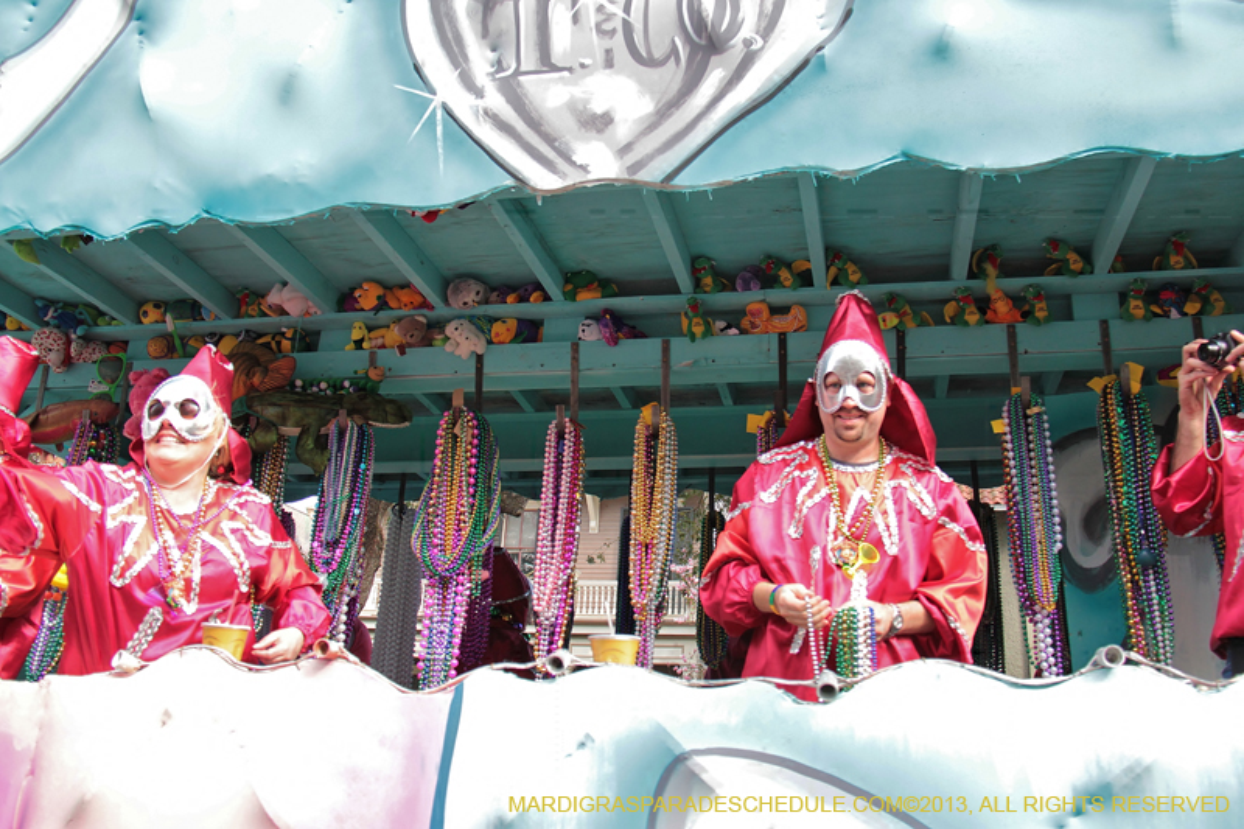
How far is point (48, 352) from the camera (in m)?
4.730
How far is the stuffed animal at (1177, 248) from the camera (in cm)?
369.5
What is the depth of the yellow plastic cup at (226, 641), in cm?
215.8
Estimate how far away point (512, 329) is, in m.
4.527
